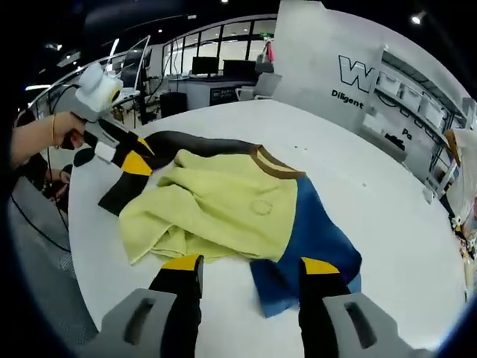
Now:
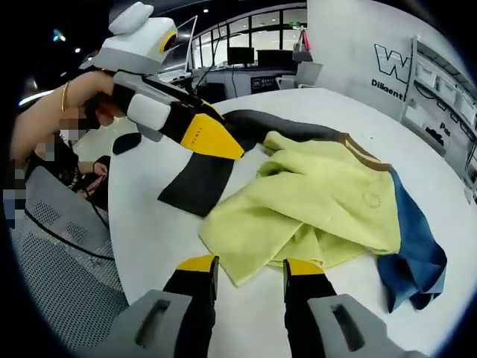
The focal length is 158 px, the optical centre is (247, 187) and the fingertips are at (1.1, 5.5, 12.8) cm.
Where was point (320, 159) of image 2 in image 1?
[208, 174]
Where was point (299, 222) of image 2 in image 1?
[170, 224]
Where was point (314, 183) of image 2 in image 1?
[194, 194]
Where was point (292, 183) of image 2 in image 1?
[168, 193]
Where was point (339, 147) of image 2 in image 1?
[244, 159]
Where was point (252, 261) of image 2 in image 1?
[140, 248]
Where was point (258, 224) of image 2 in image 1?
[145, 222]
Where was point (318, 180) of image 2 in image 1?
[199, 191]
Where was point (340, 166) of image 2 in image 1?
[228, 178]
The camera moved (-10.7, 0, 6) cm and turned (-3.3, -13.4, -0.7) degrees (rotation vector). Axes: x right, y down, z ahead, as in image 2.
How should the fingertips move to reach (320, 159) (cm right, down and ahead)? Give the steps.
Match in image 1: (208, 174)
Lens distortion: too large to triangulate
Estimated depth: about 18.4 cm
Right of the camera: about 9.2 cm
Down from the camera: about -3.5 cm
From the fingertips = (right, down, depth) - fingertips = (9.2, -3.5, 18.4) - (1.1, 5.5, 12.8) = (8.1, -9.0, 5.6) cm
Would the fingertips close on that exact spot? no
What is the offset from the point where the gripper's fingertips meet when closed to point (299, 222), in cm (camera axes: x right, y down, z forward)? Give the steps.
Match in image 1: (170, 224)
Lens distortion: too large to triangulate
Estimated depth: about 14.5 cm
Right of the camera: about 5.0 cm
Down from the camera: about 3.5 cm
From the fingertips = (right, down, depth) - fingertips = (5.0, 3.5, 14.5) - (1.1, 5.5, 12.8) = (3.9, -2.0, 1.7) cm
Would the fingertips close on that exact spot? no
